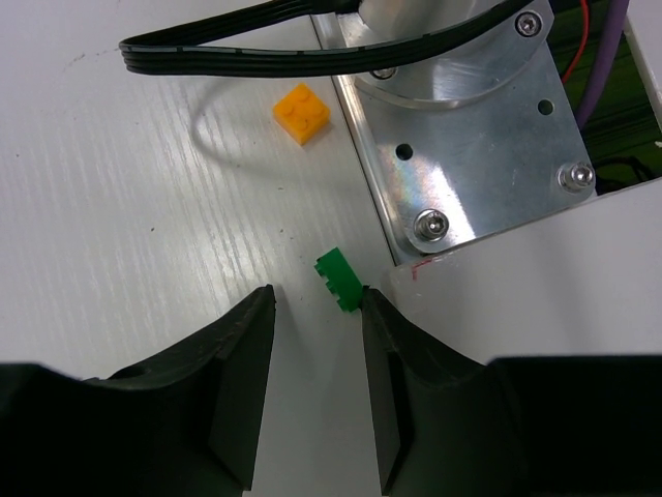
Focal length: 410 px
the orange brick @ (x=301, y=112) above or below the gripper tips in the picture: Above.
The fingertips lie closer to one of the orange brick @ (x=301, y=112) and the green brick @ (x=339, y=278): the green brick.
